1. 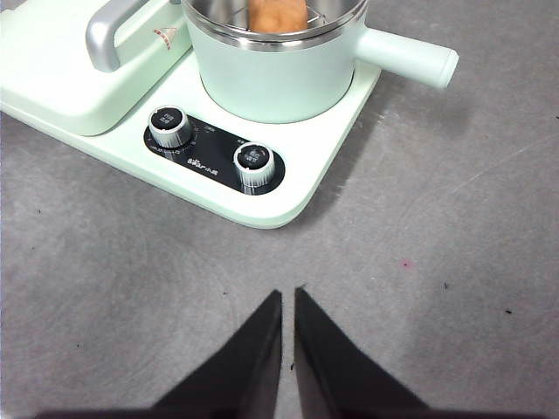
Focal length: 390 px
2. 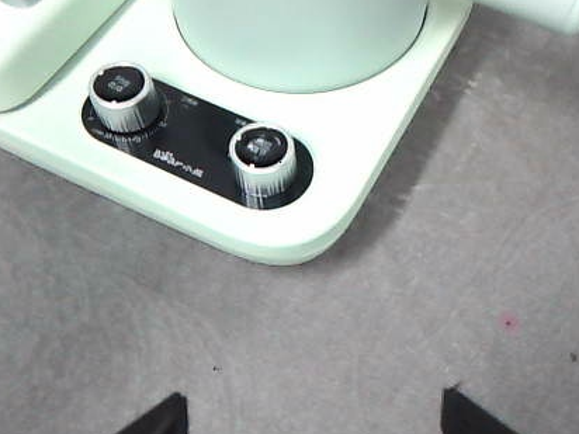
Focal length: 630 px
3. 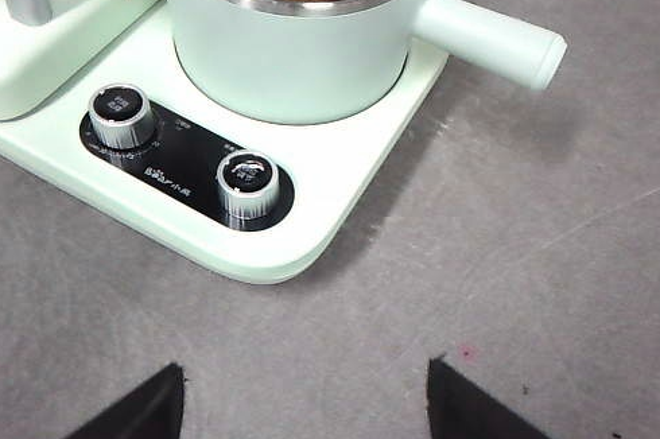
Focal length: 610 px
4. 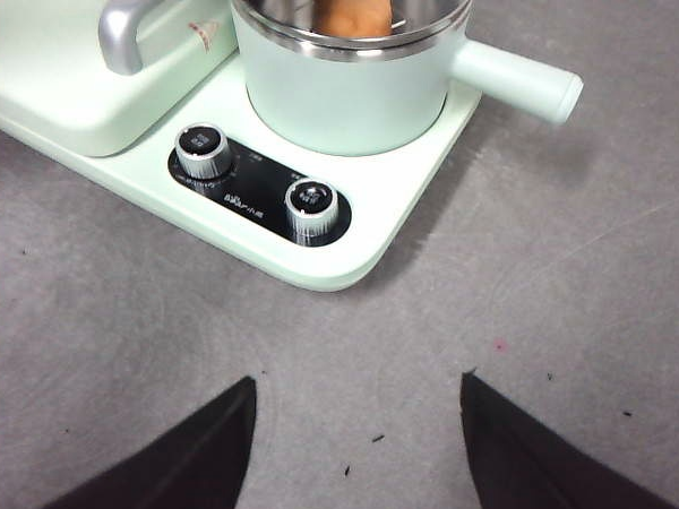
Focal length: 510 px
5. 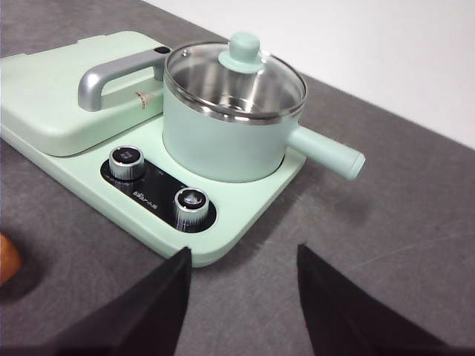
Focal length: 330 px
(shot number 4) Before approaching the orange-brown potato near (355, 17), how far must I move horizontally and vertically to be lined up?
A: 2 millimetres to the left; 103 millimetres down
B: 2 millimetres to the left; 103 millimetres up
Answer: B: 2 millimetres to the left; 103 millimetres up
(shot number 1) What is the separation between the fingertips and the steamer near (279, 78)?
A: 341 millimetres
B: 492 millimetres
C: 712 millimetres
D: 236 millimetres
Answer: D: 236 millimetres
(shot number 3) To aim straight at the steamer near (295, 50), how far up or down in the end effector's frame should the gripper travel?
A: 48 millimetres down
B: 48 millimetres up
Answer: B: 48 millimetres up
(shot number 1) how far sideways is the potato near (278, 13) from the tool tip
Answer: 7 millimetres to the left
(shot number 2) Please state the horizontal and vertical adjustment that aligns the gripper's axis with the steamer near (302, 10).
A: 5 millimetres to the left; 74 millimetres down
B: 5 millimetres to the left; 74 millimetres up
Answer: B: 5 millimetres to the left; 74 millimetres up
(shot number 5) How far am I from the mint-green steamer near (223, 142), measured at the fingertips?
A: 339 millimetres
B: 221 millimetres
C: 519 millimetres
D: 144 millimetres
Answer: B: 221 millimetres
